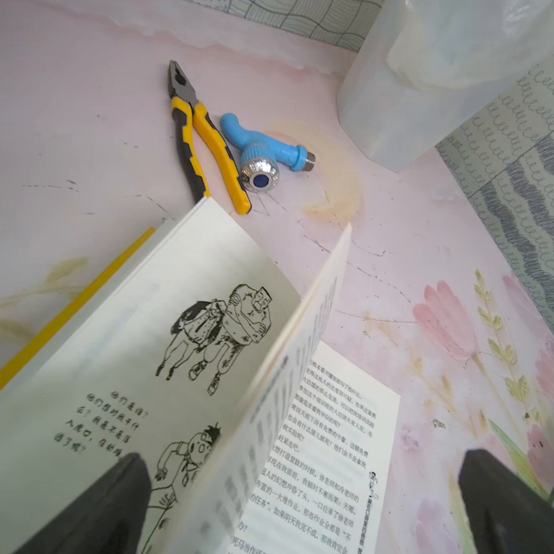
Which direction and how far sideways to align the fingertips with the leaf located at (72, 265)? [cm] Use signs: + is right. -15.9
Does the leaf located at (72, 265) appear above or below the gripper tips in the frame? above
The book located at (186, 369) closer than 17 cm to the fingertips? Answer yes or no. yes
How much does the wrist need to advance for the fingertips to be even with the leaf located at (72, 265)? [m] 0.143
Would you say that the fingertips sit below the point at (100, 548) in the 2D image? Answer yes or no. no
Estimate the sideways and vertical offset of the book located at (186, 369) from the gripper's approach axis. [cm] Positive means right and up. [-6.4, -2.9]
